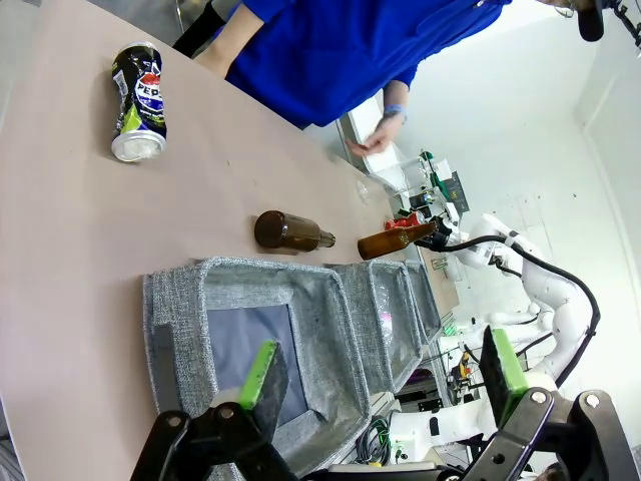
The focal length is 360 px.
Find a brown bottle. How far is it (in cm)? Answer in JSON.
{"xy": [276, 229], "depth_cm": 49.0}
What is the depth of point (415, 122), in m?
2.988
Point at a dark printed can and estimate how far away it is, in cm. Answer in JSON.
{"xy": [141, 129], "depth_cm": 30.1}
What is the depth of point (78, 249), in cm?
26.5
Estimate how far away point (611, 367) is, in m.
2.576
